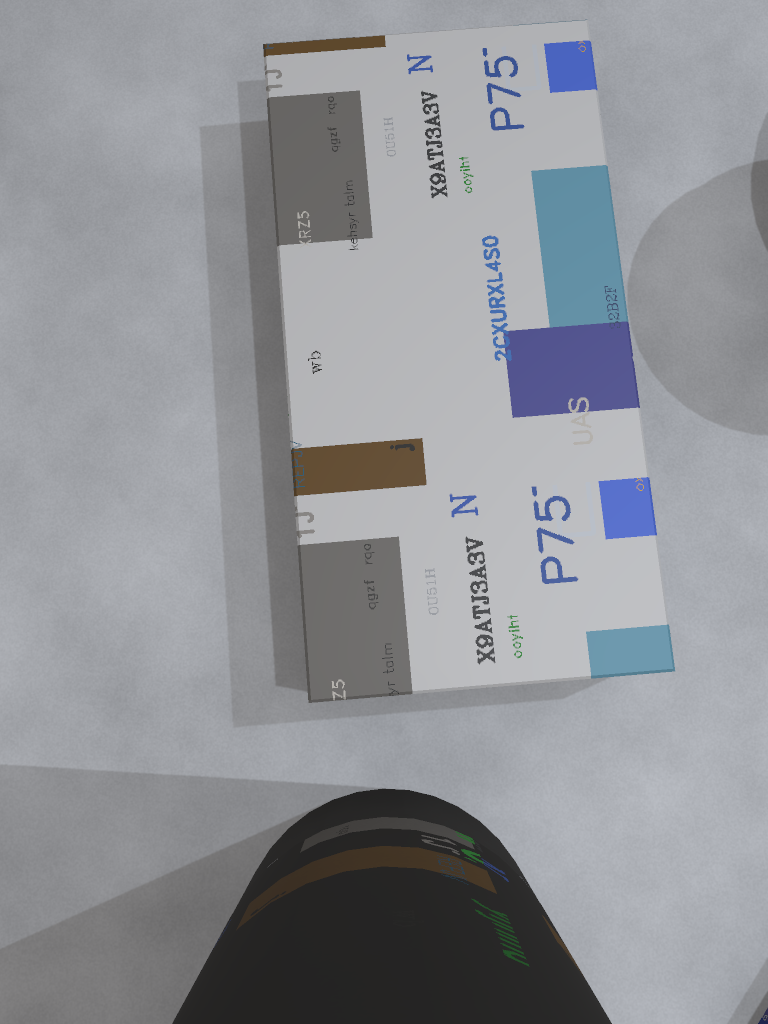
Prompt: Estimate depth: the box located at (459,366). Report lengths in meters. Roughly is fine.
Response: About 0.23 m.

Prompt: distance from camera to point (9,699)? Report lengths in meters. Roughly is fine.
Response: About 0.25 m.

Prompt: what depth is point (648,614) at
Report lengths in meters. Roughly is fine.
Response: About 0.22 m.

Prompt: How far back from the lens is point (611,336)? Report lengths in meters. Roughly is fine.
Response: About 0.23 m.

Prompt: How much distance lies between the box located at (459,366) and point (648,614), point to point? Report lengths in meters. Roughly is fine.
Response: About 0.08 m.

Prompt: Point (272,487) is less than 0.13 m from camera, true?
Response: Nope.

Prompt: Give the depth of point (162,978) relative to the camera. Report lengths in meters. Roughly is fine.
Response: About 0.24 m.

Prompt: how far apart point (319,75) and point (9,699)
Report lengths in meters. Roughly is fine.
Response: About 0.21 m.

